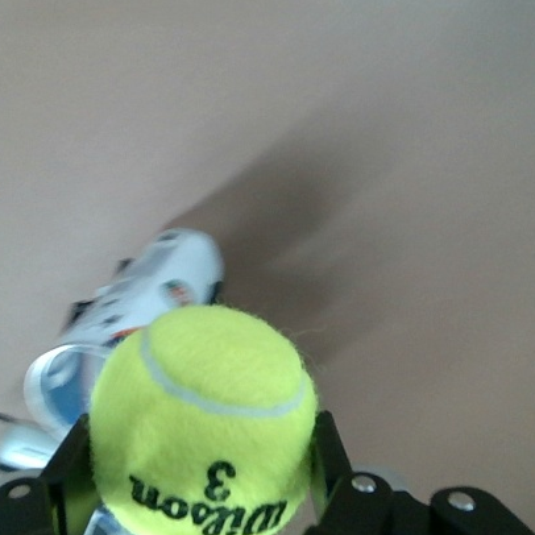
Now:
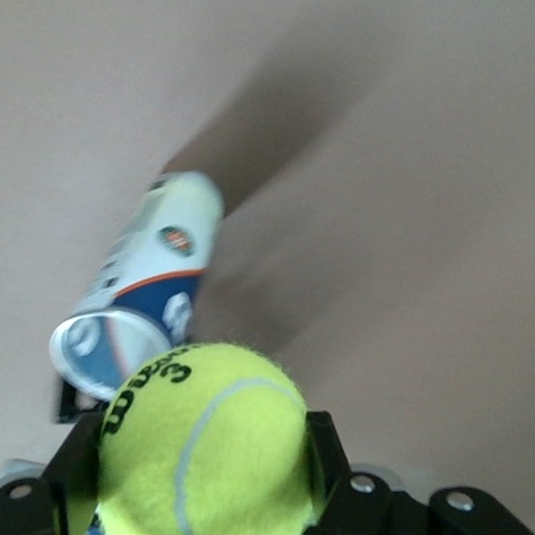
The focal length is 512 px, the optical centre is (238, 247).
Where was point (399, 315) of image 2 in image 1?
[378, 408]
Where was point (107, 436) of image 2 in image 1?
on the gripper
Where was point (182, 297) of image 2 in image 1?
hidden
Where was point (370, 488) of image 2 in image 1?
on the gripper
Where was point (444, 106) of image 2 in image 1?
[443, 209]
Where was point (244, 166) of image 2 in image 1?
[249, 237]
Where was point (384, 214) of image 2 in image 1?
[375, 303]
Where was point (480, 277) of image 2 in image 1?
[460, 379]
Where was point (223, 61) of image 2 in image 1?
[247, 137]
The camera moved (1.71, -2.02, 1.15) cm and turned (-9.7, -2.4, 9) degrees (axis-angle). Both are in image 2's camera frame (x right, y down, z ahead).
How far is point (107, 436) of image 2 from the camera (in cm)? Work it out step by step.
Same point in image 1: it moves with the camera, so can't triangulate
Estimated depth ≈ 14.2 cm
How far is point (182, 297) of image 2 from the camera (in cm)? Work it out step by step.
Same point in image 1: hidden, so can't triangulate
Estimated depth ≈ 34.4 cm
